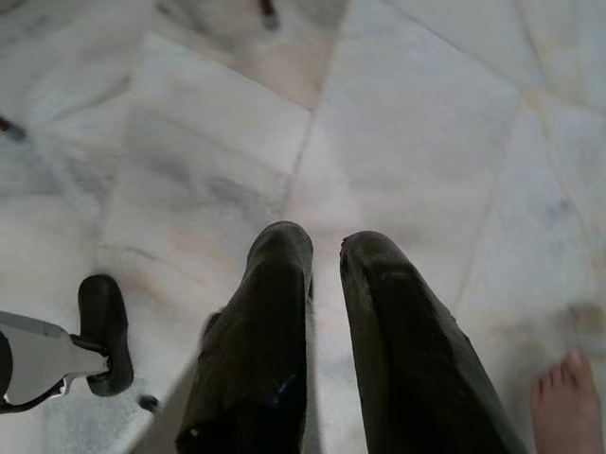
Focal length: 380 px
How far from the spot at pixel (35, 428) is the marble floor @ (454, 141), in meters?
0.870 meters
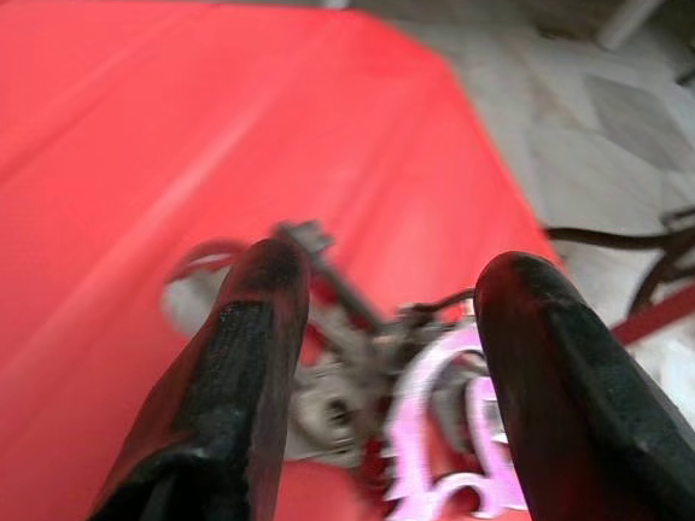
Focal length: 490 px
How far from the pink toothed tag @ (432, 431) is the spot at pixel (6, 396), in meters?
0.114 meters
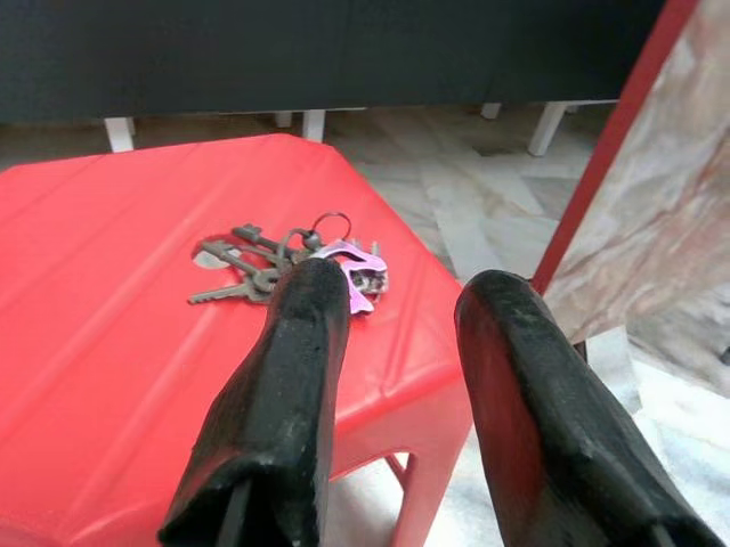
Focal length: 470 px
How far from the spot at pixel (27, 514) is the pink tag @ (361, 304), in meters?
0.170 meters
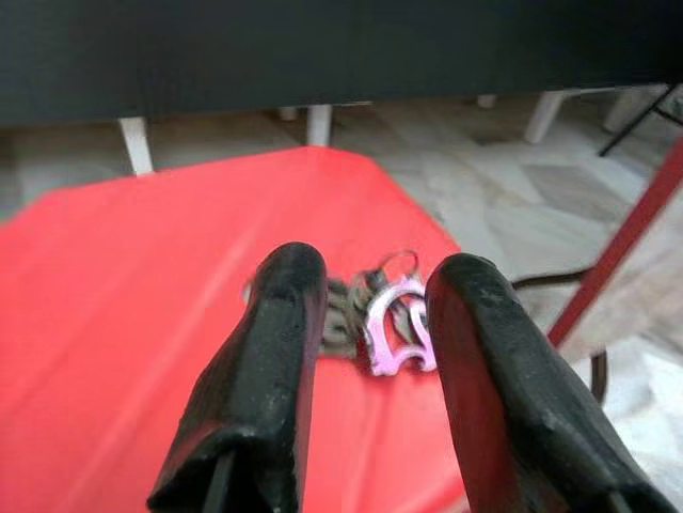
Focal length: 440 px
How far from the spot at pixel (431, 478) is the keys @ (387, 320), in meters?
0.080 meters
